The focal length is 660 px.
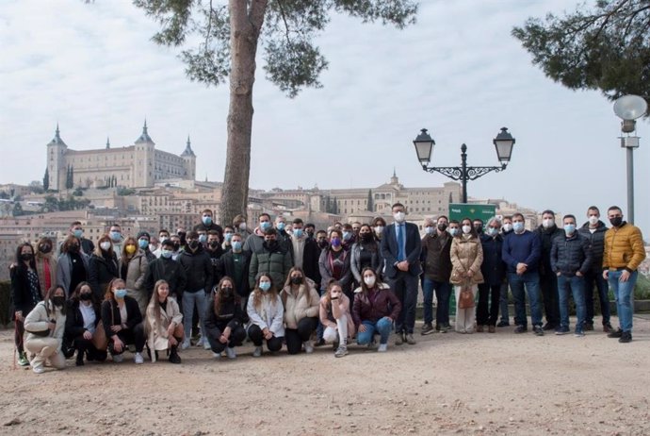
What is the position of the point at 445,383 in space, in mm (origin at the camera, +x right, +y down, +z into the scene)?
(1075, 1479, 5867)

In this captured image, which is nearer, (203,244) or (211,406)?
(211,406)

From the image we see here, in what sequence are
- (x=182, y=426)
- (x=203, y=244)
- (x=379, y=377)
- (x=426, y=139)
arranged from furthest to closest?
1. (x=426, y=139)
2. (x=203, y=244)
3. (x=379, y=377)
4. (x=182, y=426)

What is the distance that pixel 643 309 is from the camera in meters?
11.5

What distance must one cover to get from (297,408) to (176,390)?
51.0 inches

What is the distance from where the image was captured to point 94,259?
26.6 feet

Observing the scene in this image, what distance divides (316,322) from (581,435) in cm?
393

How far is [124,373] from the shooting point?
672 centimetres

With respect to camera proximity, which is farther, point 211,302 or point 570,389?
point 211,302

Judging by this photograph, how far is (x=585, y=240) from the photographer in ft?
27.5

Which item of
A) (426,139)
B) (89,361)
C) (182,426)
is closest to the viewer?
(182,426)

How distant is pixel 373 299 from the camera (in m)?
7.88

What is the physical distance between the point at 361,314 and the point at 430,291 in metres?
1.82

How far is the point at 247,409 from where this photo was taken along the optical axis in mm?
5164

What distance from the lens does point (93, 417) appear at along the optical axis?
5.04m

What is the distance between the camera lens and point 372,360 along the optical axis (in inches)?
280

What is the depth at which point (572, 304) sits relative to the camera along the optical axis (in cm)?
1088

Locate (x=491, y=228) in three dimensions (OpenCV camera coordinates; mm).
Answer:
(2340, 152, 9227)

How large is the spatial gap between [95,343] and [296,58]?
8.49 meters

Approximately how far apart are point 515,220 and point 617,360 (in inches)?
108

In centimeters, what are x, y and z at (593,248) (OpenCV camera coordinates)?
(350, 40, 856)

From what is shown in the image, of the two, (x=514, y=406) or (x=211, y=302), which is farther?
(x=211, y=302)

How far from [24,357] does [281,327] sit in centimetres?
286
